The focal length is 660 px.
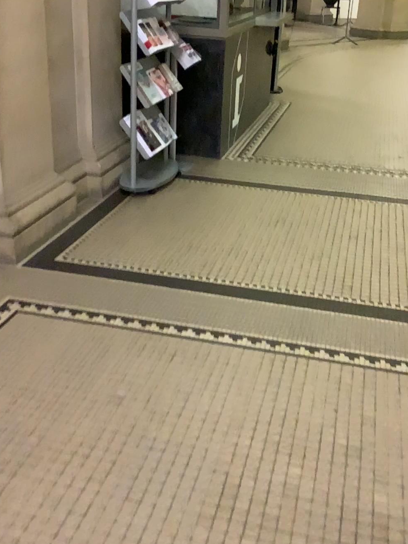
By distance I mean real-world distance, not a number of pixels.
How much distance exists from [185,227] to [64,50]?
1226 millimetres

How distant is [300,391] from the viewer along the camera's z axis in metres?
2.44

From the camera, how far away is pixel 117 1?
418cm

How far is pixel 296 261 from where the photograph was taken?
11.3 feet

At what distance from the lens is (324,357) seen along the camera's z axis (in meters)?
2.65

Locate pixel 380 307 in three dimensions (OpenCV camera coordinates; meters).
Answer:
(0.82, 0.17, 3.02)

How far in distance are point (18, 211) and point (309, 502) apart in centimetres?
215

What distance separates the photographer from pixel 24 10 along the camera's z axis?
3177mm

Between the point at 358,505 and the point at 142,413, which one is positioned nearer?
the point at 358,505

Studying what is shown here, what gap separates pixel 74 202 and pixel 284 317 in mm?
1718

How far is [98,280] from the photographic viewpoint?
3.19 metres

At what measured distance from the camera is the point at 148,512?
190 centimetres

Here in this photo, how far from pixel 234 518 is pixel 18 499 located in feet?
2.03

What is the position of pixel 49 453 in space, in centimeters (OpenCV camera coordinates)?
(-48, 56, 211)

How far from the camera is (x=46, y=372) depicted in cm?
250

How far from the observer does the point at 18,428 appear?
7.24 ft

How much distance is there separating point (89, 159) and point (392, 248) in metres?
1.98

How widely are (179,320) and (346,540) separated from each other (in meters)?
1.28

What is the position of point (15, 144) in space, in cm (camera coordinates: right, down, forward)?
(-94, -64, 327)
